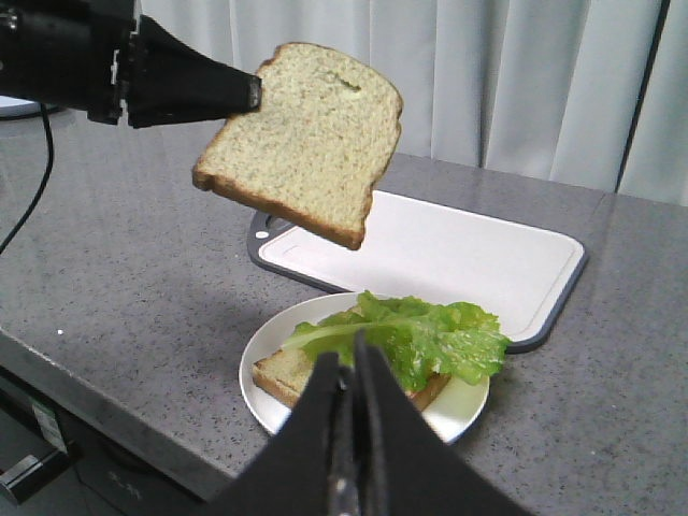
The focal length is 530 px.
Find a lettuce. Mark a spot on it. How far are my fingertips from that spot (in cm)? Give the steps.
Where the fingertips would meet: at (354, 390), depth ≈ 11.7 cm
Lettuce: at (455, 339), depth ≈ 38.4 cm
Forward = object depth - fingertip depth = 38.4 - 11.7 = 26.7 cm
Right of the fingertips ≈ 8.0 cm
Down from the fingertips ≈ 3.6 cm
Straight-line distance = sqrt(forward^2 + right^2 + down^2) = sqrt(26.7^2 + 8.0^2 + 3.6^2) = 28.1 cm
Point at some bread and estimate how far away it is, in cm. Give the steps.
Pixel: (304, 158)
Edge pixels: (251, 112), (387, 167)
Span in the image = sqrt((387 - 251)^2 + (167 - 112)^2) = 147 px
Real span ≈ 9.5 cm
Depth = focal length * real span / span in the image = 530 * 9.5 / 147 = 34.3 cm
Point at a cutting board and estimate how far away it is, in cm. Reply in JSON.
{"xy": [435, 253], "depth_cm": 57.6}
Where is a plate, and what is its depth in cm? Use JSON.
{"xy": [455, 409], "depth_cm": 37.3}
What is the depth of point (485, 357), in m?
0.365
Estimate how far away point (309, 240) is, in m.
0.605
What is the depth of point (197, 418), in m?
0.376
